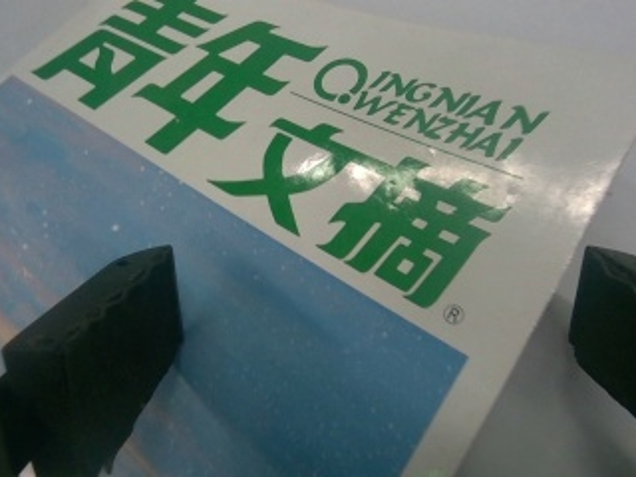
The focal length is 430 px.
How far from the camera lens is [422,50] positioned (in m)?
0.120

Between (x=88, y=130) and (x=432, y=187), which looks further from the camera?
(x=88, y=130)

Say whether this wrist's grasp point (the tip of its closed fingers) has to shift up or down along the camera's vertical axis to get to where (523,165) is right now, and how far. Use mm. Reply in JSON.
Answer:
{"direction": "up", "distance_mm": 25}

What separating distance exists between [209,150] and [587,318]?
0.099 meters

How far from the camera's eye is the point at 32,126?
0.456 feet

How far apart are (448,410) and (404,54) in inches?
3.72

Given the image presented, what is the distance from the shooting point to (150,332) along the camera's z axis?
3.05 inches

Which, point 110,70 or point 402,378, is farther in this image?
point 110,70

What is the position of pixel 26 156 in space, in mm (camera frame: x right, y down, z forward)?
(-88, -25, 134)

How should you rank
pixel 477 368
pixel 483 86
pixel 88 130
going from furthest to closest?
pixel 88 130, pixel 483 86, pixel 477 368

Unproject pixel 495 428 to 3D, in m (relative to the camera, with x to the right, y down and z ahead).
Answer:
(0.040, 0.043, 0.095)

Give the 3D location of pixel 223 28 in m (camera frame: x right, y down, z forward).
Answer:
(-0.031, -0.069, 0.143)

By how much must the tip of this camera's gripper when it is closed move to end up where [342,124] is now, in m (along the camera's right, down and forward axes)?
(-0.007, -0.039, 0.003)

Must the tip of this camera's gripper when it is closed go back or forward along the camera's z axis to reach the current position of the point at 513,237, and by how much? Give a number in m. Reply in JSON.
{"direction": "back", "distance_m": 0.021}

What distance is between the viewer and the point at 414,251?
95 mm

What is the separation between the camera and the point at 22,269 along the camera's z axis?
0.382 ft

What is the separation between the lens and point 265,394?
8.9 centimetres

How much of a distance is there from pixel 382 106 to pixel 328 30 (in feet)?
0.119

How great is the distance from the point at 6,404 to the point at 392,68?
112 mm

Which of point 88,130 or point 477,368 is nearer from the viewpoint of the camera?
point 477,368

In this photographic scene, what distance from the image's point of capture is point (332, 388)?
3.41 inches

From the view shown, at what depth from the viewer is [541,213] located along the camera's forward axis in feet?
0.288

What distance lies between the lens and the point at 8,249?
0.120m

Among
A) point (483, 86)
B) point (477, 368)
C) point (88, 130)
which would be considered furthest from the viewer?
point (88, 130)

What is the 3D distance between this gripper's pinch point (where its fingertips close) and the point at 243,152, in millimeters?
47

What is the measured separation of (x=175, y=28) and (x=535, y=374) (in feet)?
0.494
